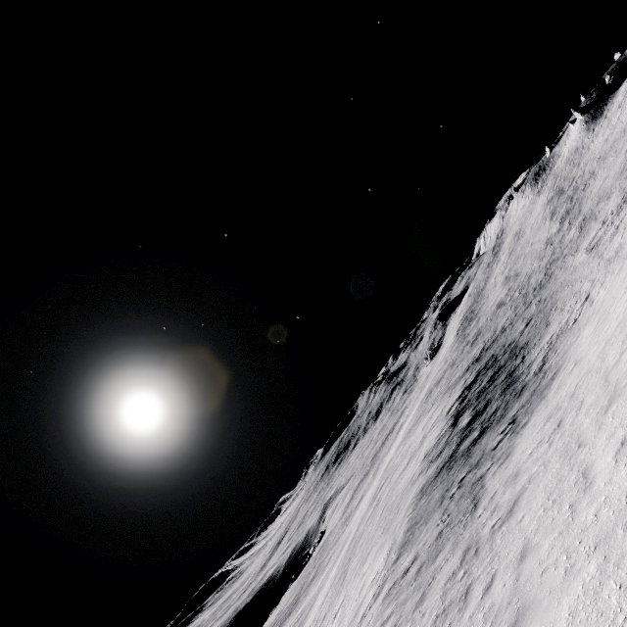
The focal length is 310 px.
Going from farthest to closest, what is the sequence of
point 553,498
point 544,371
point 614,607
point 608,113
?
point 608,113
point 544,371
point 553,498
point 614,607

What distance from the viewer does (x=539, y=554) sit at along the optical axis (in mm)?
6078

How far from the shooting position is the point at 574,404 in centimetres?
1009

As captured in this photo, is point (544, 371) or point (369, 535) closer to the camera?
point (544, 371)

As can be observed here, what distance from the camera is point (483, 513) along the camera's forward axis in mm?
10297

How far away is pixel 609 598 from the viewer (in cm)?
398

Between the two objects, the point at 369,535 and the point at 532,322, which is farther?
the point at 532,322

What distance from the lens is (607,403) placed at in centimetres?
780

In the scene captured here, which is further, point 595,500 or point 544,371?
point 544,371

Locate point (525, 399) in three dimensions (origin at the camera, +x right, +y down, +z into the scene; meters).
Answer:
(10.88, 4.40, 16.08)

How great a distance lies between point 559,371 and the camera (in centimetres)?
1469

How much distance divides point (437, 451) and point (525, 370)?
810 cm

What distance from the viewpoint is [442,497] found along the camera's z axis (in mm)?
15367

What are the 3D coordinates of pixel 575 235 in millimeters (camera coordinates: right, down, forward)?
(30904, -9184, 36969)

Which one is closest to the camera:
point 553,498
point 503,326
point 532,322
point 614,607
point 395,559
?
point 614,607

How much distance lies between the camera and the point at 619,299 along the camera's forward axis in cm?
1330

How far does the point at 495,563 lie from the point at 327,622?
75.3 feet

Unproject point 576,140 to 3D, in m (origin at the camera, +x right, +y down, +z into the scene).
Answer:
(57.00, -37.47, 67.94)

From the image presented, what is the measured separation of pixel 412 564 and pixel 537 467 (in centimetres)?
690

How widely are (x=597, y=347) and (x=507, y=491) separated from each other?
6642mm

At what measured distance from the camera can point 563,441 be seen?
891 centimetres

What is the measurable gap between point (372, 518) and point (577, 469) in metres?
25.9

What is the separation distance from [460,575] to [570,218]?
51.4 metres
